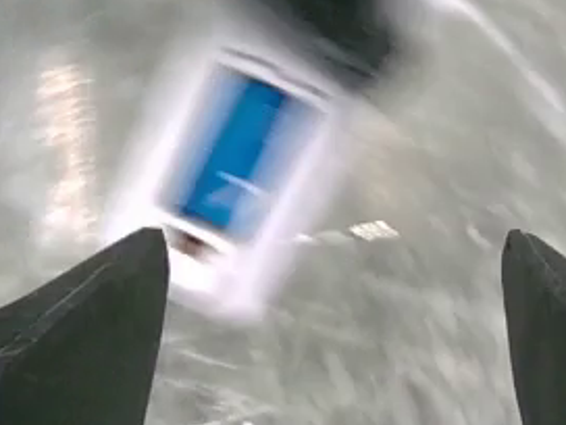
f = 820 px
Behind the spot at pixel (238,228), at a greater camera distance, sits the spot at pixel (483,423), by 6.8 in.
The distance from the camera to the spot at pixel (342,211) is 15.9 in.
The spot at pixel (485,196) lies at a distance from the spot at pixel (256,194) of about 8.5 in.
